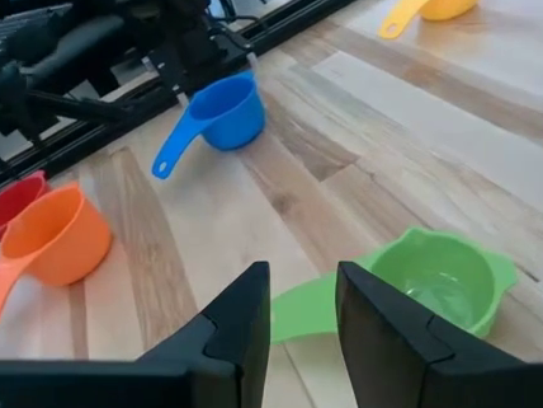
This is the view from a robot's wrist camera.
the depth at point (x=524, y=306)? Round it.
8 in
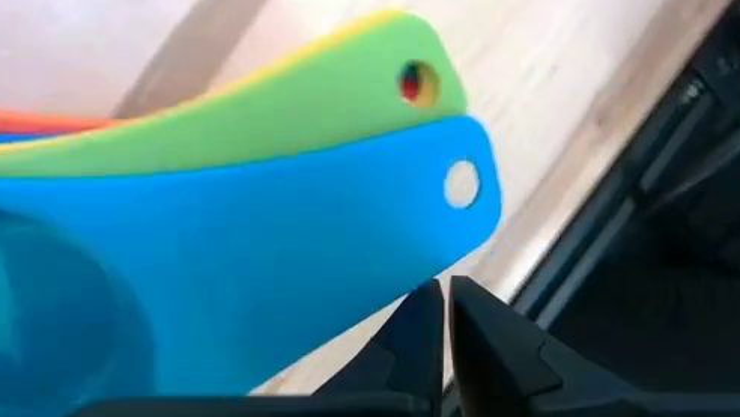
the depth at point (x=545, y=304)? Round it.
8 in
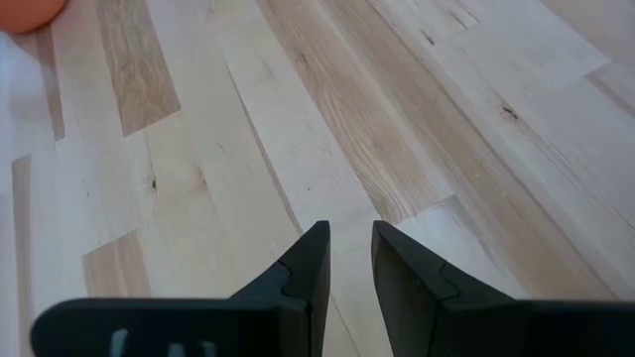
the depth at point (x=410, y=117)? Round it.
8 in
